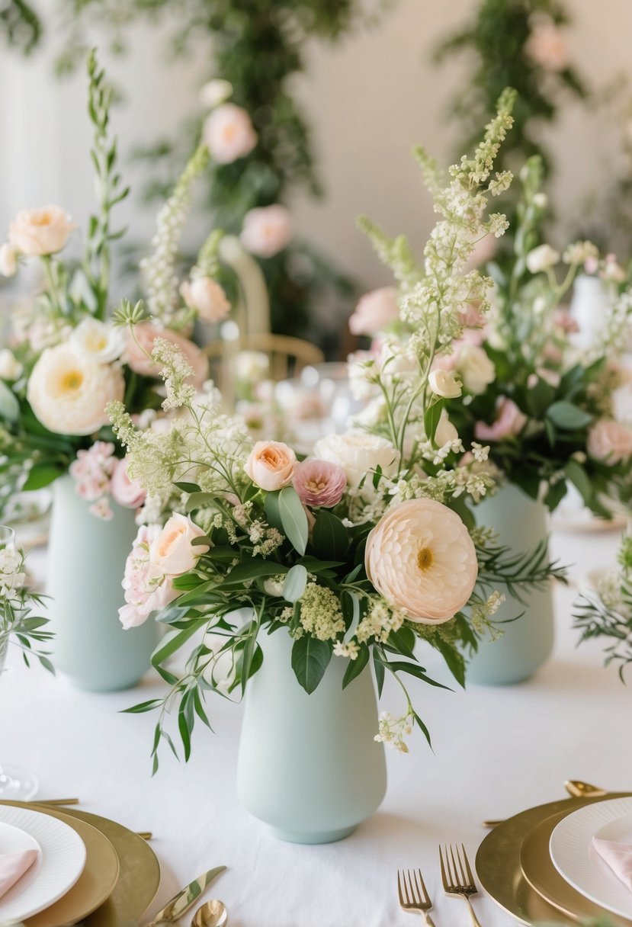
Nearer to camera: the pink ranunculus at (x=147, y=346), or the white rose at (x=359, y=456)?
the white rose
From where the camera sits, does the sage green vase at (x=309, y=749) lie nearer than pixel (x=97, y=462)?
yes
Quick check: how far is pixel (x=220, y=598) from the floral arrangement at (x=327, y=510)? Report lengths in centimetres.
11.0 cm
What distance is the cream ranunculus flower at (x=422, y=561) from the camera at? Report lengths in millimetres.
1182 mm
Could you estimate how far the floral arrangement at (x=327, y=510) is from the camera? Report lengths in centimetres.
124.1 cm
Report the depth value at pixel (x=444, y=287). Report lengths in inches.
46.9 in
